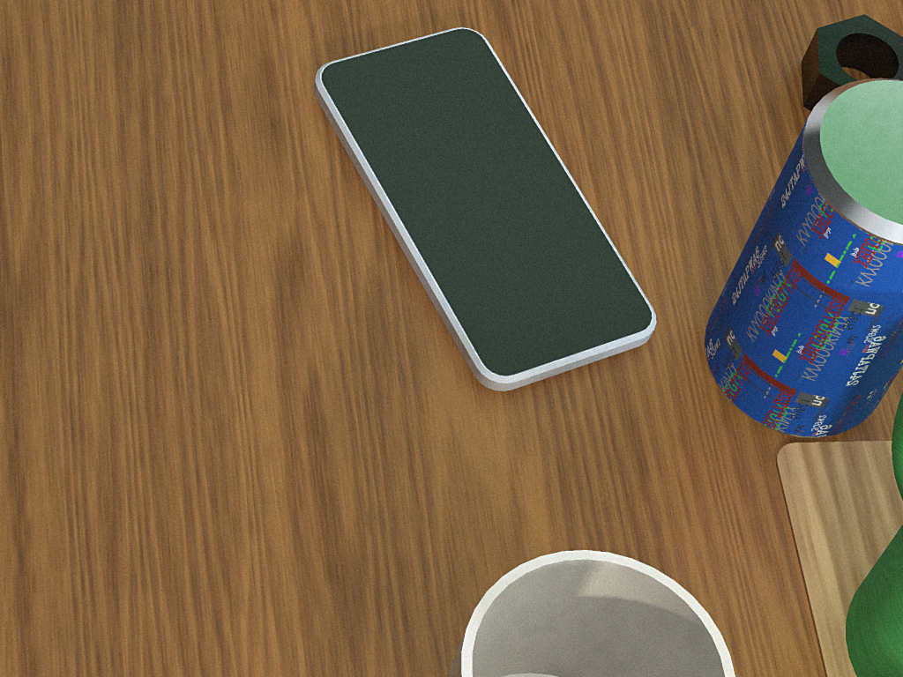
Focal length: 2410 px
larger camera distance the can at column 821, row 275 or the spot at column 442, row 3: the spot at column 442, row 3
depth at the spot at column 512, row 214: 85cm
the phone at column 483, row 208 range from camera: 85cm
